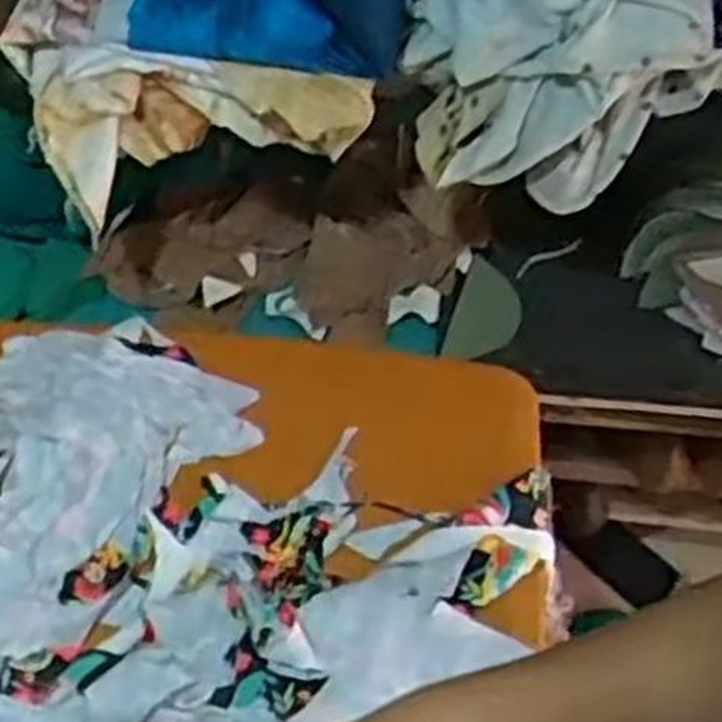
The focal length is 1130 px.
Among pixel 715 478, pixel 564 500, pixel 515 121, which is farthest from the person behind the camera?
pixel 564 500

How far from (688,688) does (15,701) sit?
14.56 inches

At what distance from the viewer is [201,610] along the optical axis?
0.673 m

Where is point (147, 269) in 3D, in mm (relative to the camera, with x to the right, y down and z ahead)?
(-185, -79, 965)

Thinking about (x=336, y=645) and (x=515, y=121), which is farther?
(x=515, y=121)

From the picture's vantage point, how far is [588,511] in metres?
1.261

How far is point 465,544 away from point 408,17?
0.328 meters

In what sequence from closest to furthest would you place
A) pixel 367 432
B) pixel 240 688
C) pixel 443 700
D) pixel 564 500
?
1. pixel 443 700
2. pixel 240 688
3. pixel 367 432
4. pixel 564 500

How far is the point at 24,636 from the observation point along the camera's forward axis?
0.663m

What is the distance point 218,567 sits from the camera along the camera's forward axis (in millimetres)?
695

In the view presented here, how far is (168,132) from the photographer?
30.22 inches

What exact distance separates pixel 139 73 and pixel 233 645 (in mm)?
362

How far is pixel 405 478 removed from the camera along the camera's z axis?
31.34 inches

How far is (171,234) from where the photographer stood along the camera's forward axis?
3.181 feet

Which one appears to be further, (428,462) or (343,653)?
(428,462)

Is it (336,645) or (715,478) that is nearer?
(336,645)

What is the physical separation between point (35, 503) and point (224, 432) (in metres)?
0.129

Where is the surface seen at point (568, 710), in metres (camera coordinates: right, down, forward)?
(0.070, 0.118, 0.399)

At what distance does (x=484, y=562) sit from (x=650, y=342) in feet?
0.954

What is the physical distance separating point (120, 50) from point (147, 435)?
9.94 inches

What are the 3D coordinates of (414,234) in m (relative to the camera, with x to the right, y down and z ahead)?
(0.044, -0.104, 0.931)

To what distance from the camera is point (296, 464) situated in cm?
79.9

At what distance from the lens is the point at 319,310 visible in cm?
93.6
